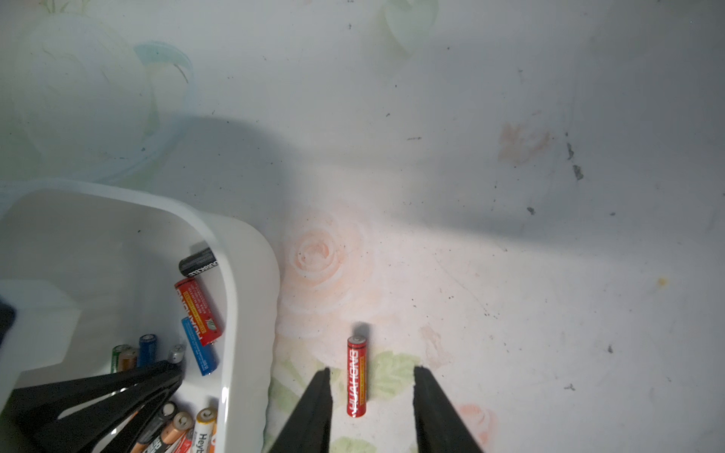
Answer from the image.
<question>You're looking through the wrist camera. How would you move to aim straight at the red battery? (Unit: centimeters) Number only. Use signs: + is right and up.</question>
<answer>(-0.5, -6.9)</answer>
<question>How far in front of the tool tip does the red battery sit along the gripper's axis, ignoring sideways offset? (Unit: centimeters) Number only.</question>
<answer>4.9</answer>
